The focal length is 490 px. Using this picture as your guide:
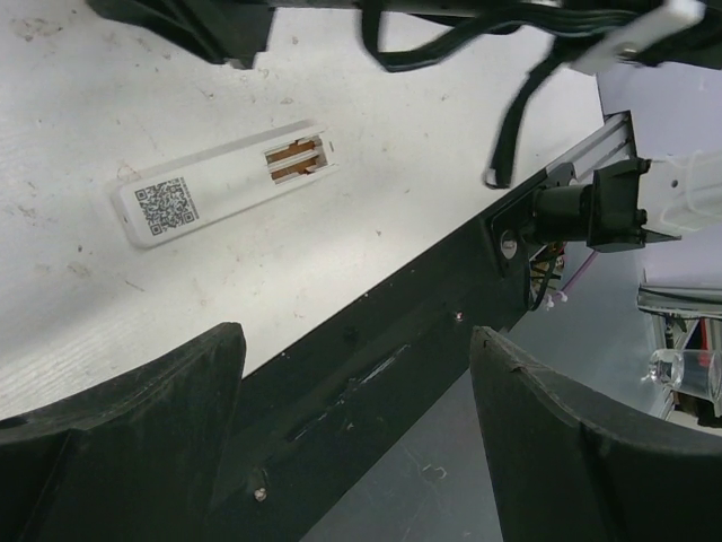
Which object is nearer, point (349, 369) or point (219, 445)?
point (219, 445)

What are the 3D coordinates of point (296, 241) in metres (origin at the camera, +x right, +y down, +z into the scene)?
(-0.046, -0.021, 0.353)

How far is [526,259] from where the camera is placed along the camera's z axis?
1.803ft

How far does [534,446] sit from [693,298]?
0.83 meters

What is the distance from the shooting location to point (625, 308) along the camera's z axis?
0.76 metres

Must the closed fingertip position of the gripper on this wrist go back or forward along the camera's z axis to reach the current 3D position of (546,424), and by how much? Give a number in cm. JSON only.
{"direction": "back", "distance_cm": 6.7}

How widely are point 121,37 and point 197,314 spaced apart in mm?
163

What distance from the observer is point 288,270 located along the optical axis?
350mm

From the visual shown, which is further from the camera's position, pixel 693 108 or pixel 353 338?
pixel 693 108

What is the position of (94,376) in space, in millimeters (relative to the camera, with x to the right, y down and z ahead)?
(-146, 58, 270)

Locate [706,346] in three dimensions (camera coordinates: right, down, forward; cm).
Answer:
(89.7, 19.4, 122.9)

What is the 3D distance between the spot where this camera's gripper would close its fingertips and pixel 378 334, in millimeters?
262

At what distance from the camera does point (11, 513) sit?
58 mm

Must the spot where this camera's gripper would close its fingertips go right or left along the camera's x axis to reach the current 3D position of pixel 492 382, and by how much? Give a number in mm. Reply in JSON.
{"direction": "right", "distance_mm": 34}

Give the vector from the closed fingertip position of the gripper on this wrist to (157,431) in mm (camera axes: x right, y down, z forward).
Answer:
(-37, 11, -58)

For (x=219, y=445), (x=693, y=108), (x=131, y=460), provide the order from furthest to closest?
(x=693, y=108)
(x=219, y=445)
(x=131, y=460)

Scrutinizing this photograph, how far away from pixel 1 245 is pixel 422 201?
0.31m

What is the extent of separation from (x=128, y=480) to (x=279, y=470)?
0.29m

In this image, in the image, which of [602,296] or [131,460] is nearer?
[131,460]

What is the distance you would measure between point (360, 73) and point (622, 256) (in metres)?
0.55

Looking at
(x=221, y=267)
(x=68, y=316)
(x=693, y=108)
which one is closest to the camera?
(x=68, y=316)

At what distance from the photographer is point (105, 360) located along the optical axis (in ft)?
0.90

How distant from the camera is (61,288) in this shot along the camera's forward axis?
0.26 meters

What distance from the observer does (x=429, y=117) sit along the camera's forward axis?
17.42 inches

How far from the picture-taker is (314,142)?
0.34m

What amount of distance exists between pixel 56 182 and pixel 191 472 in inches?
8.32

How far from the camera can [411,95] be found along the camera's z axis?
0.43 metres
